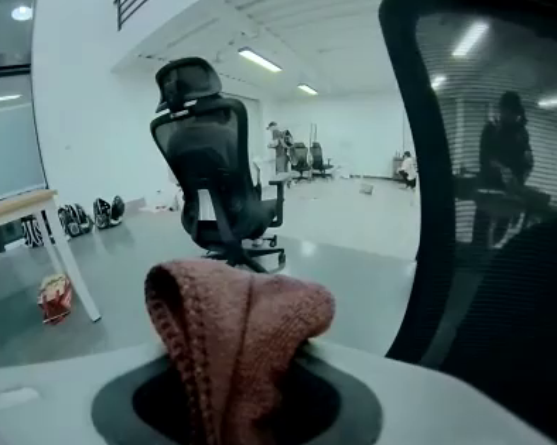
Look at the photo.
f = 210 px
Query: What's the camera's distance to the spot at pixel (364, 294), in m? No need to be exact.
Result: around 1.19 meters
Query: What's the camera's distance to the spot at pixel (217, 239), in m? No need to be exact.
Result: around 1.00 meters
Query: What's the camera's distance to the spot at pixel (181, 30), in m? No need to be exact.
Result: around 2.01 meters
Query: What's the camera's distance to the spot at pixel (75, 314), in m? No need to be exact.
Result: around 0.86 meters
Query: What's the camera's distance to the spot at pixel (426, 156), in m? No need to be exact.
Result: around 0.17 meters
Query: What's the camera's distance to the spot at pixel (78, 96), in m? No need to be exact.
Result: around 1.94 meters
